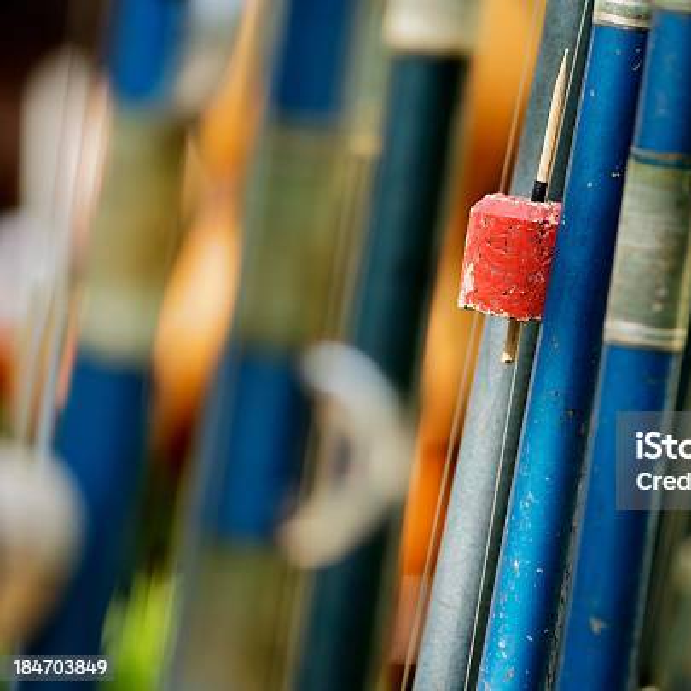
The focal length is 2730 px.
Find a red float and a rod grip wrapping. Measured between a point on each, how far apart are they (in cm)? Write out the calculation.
Red float: pixel (509, 256), depth ≈ 55.4 cm
Rod grip wrapping: pixel (657, 253), depth ≈ 52.5 cm
Difference across the image ≈ 2.9 cm
Depth difference = 55.4 − 52.5 = 2.9 cm
Straight-line distance = √(difference across the image² + depth difference²) = √(2.9² + 2.9²) = 4.1 cm
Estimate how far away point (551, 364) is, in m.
0.555
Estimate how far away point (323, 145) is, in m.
0.617
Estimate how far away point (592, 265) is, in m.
0.549
